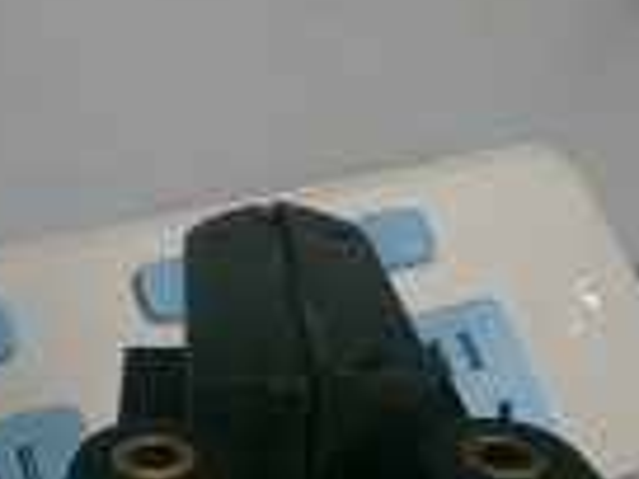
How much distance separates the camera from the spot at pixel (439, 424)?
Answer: approximately 8 cm
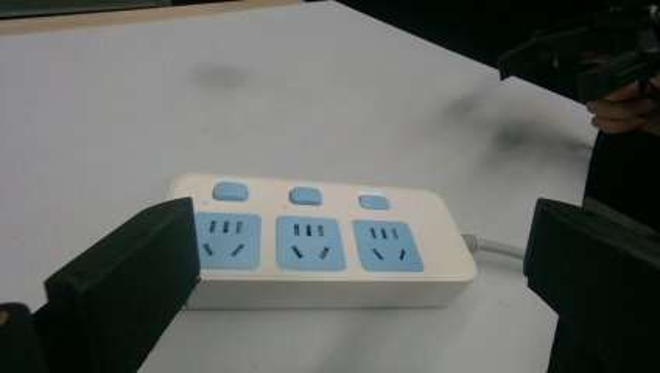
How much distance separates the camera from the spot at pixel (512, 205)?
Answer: approximately 28 cm
